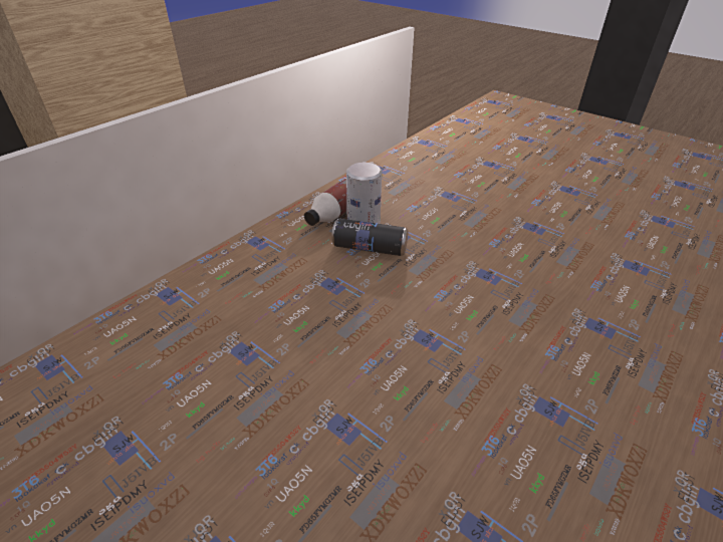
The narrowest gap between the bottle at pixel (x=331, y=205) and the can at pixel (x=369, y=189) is 8 mm.
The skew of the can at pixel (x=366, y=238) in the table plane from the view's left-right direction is 13 degrees.
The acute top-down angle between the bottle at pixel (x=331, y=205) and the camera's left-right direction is 54 degrees.
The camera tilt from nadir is 50 degrees.
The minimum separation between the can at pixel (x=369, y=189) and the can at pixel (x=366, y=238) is 16 mm.
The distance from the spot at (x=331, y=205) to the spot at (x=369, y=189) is 93 mm.
